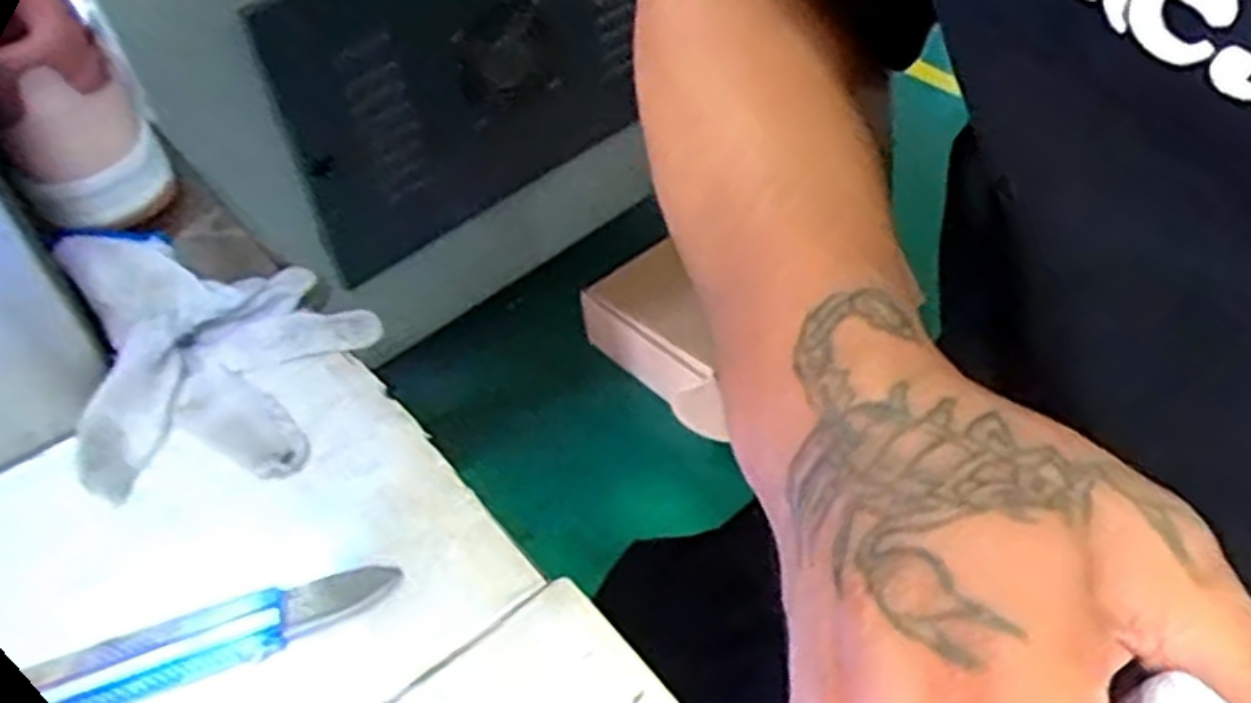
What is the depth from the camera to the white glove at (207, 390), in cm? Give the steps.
Opposite edges: (102, 325), (383, 325)
Actual span across the view ≈ 12.4 cm
Apparent span = 383 - 102 = 281 px
Focal length ≈ 1020 px
Distance from the camera = focal length * actual span / apparent span = 1020 * 12.4 / 281 = 45.0 cm
